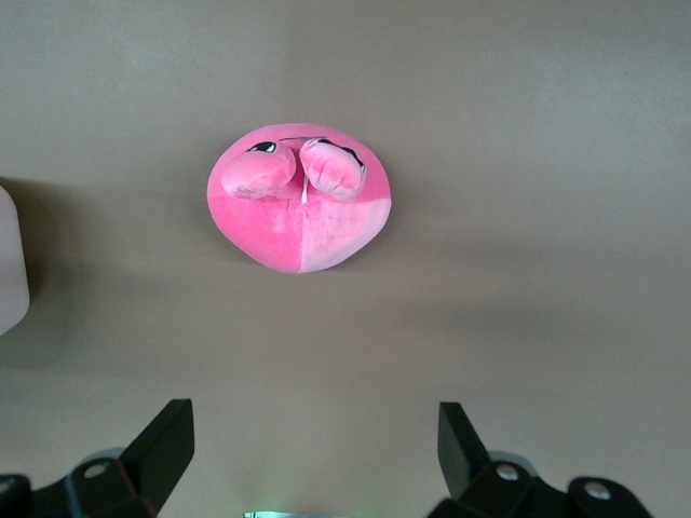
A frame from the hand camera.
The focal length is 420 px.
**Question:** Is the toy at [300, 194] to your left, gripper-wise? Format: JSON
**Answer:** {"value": true}

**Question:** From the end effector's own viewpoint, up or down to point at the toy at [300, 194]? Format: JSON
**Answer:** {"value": "up"}

